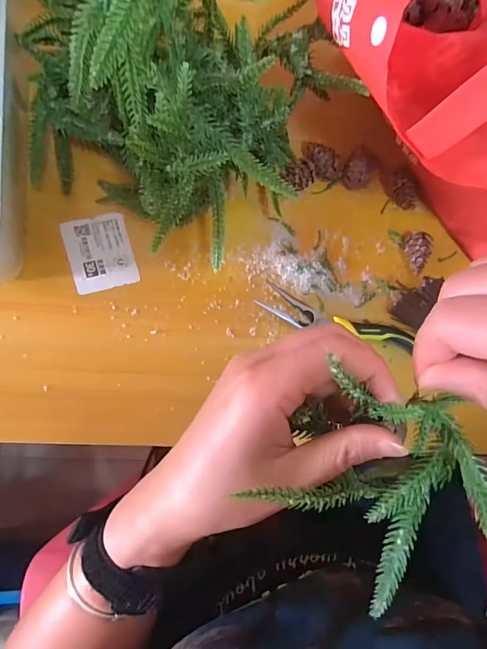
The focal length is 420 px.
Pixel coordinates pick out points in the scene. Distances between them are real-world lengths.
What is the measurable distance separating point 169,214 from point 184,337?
0.338 ft

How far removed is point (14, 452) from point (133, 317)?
25.91 inches

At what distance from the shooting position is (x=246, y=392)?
0.16 m

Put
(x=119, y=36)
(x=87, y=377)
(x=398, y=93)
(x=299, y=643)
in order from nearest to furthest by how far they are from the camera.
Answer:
(x=299, y=643) < (x=119, y=36) < (x=398, y=93) < (x=87, y=377)

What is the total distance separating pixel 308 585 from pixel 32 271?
1.015 ft

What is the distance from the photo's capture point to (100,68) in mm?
251

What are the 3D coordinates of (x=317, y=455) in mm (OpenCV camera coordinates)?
(32, 56, 171)

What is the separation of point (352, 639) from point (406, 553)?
0.170 ft

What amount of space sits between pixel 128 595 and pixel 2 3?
29.5 centimetres

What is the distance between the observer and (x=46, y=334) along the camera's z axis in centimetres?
35.3

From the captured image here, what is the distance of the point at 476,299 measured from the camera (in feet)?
0.44

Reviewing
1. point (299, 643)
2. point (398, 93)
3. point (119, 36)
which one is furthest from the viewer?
point (398, 93)

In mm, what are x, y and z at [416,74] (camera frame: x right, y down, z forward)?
(108, -152, 275)

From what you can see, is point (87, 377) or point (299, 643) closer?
point (299, 643)

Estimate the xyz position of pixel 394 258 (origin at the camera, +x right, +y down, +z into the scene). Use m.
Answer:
(0.135, -0.057, 0.374)

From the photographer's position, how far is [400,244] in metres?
0.38

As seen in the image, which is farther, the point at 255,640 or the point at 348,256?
the point at 348,256

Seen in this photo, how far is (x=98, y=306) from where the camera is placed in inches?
14.16

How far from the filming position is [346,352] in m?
0.16

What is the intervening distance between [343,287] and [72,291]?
0.22 metres

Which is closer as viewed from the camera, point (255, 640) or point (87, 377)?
point (255, 640)

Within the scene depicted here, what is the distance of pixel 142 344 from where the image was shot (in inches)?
13.93

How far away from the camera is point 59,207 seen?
1.217 feet
